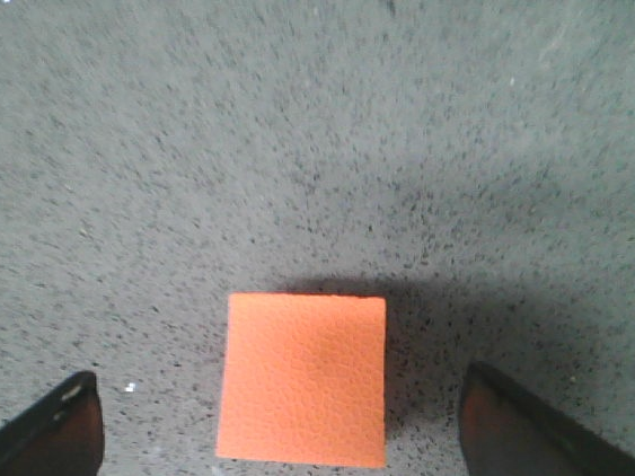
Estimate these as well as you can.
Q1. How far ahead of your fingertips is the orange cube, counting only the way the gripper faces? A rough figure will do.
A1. 8 cm.

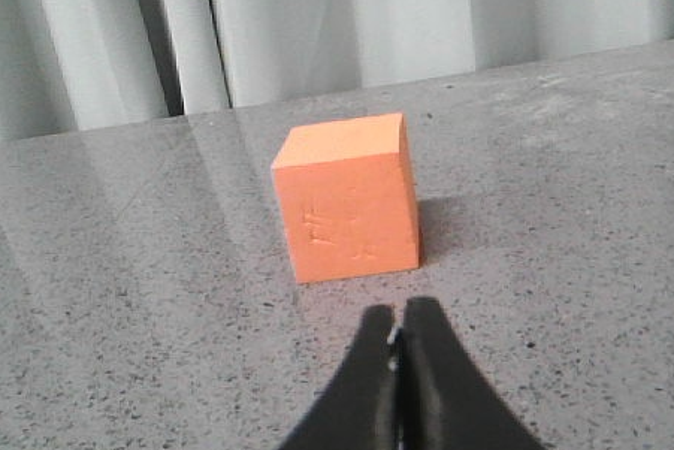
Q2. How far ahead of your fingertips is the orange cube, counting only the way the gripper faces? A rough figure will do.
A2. 21 cm.

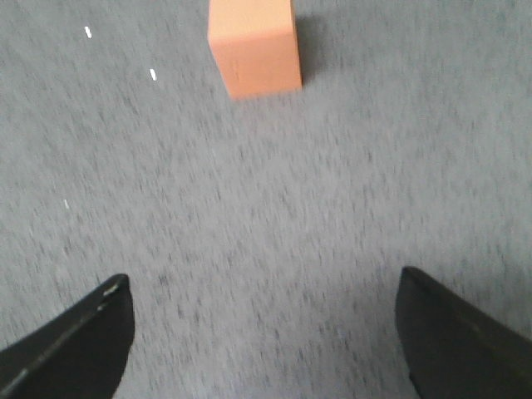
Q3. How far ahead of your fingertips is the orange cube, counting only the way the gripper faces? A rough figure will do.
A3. 21 cm.

